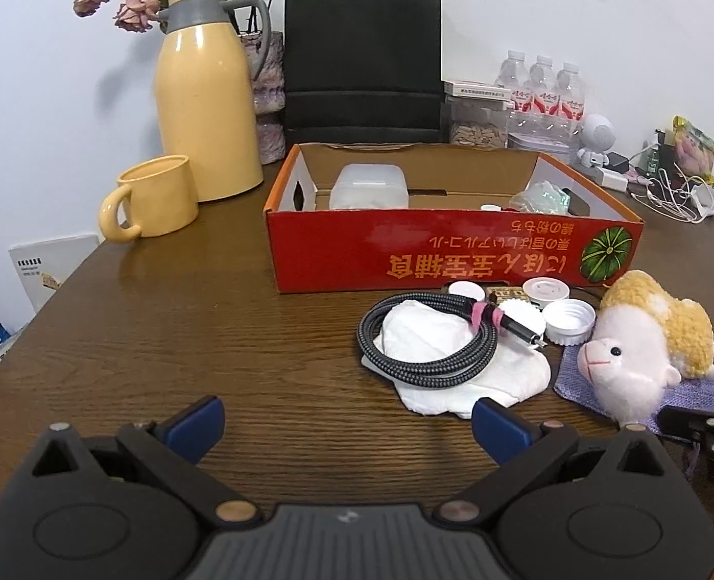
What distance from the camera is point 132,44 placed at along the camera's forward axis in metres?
0.571

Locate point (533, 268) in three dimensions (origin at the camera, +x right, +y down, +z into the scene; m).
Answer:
(0.148, -0.019, 0.294)

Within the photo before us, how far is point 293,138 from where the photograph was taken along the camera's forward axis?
1.990 ft

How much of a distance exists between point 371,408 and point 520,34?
2.456ft

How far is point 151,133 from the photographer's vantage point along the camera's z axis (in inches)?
27.09

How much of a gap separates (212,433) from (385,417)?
4.24 inches

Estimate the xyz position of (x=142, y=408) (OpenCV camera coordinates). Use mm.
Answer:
(-136, 73, 204)

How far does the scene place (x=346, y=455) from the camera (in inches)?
7.23

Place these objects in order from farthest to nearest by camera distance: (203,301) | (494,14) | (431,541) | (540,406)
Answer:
(494,14) → (203,301) → (540,406) → (431,541)

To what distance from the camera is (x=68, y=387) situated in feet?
0.698

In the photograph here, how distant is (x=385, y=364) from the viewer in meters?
0.208

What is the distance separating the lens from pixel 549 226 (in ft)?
0.888

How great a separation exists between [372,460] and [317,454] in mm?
28

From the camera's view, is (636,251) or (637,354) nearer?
(637,354)

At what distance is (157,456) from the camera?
0.235 feet

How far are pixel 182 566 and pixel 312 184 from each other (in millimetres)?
466

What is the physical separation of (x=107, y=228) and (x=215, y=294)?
0.176 m

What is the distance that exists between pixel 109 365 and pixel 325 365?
6.42 inches

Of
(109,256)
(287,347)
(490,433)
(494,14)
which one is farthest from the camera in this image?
(494,14)

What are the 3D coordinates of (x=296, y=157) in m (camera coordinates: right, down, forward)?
(-0.068, -0.151, 0.410)

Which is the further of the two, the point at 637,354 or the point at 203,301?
the point at 203,301

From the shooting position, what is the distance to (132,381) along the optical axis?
8.74 inches

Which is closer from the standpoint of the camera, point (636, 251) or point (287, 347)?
point (287, 347)
